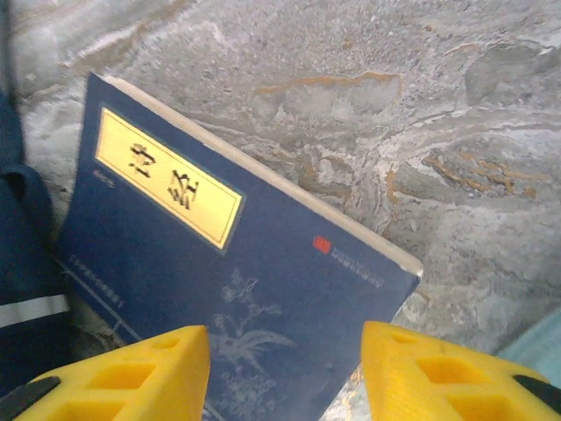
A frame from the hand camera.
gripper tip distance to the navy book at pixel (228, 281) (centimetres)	7
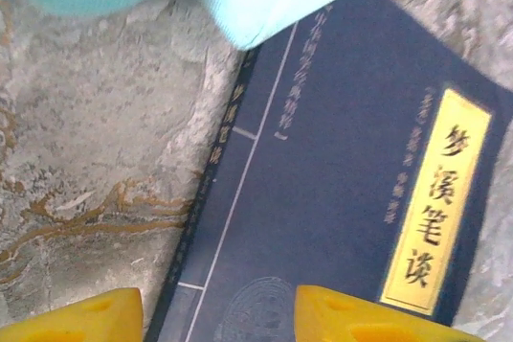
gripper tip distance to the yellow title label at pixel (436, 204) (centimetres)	11
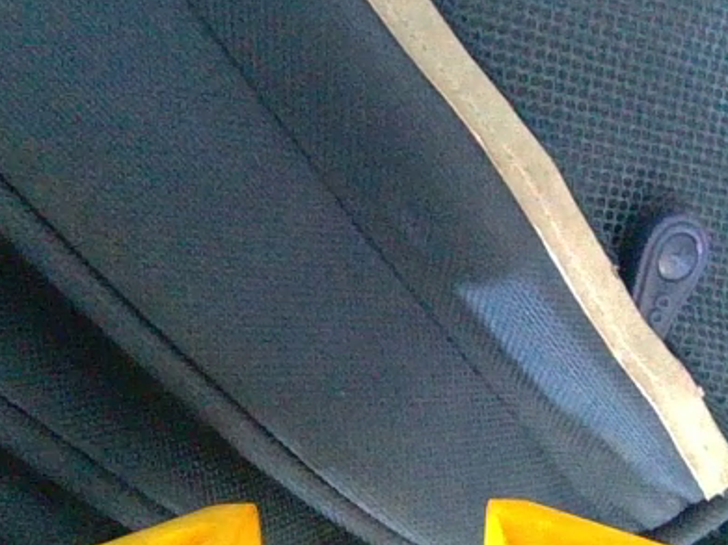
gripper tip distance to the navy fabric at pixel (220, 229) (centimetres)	5
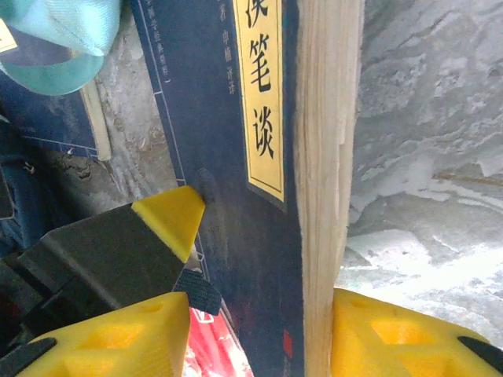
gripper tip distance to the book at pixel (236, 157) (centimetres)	5
